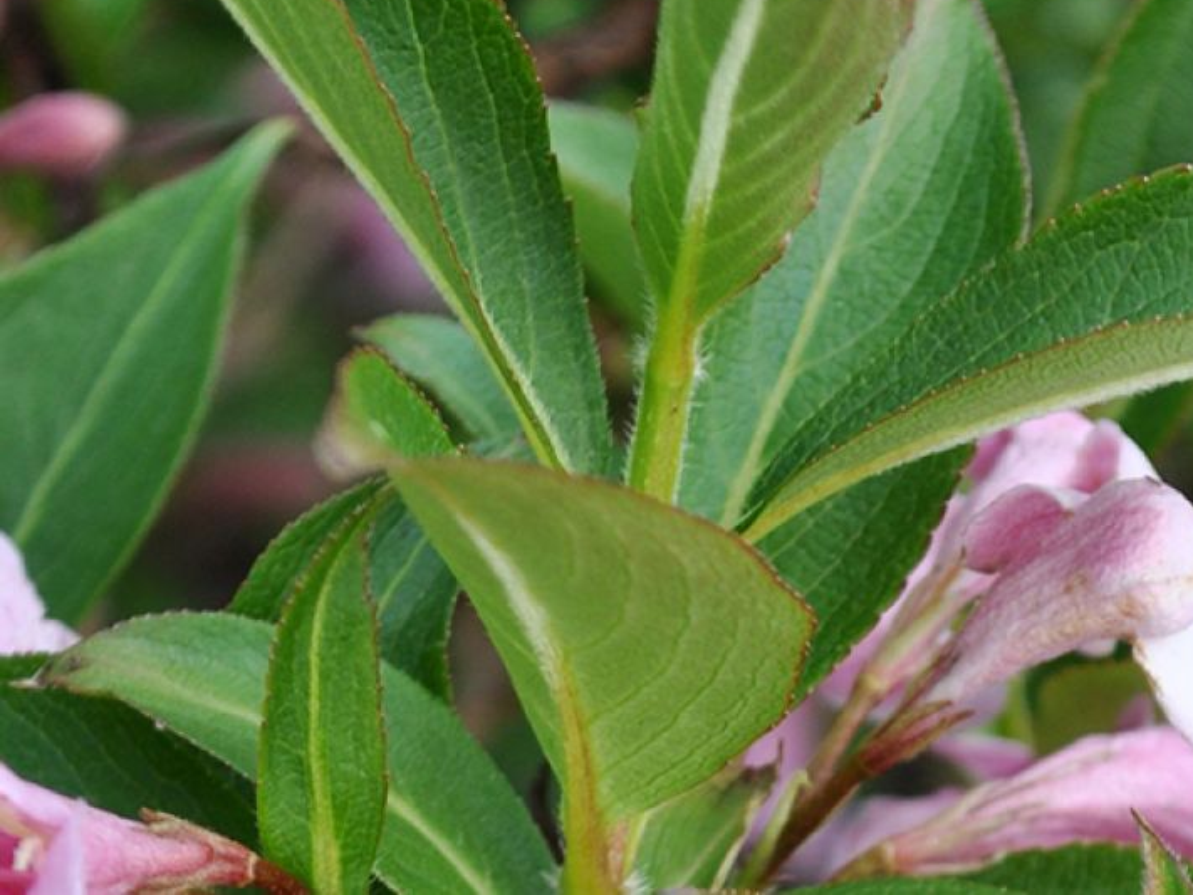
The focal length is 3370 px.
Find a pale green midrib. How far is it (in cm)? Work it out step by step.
Pixel: (807, 321)
Endpoints: (727, 526), (915, 32)
Size in the image = sqrt((915 - 727)^2 + (526 - 32)^2) = 529 px
True size ≈ 4.2 cm
Depth = focal length * true size / size in the image = 3370 * 4.2 / 529 = 26.8 cm
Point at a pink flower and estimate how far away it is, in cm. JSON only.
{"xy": [1054, 576], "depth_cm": 24.5}
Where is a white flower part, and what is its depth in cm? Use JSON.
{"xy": [1185, 682], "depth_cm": 24.0}
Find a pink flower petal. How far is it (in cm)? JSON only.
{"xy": [1079, 580], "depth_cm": 24.2}
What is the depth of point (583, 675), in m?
0.221
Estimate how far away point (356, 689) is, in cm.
23.0
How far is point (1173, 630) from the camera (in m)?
0.239
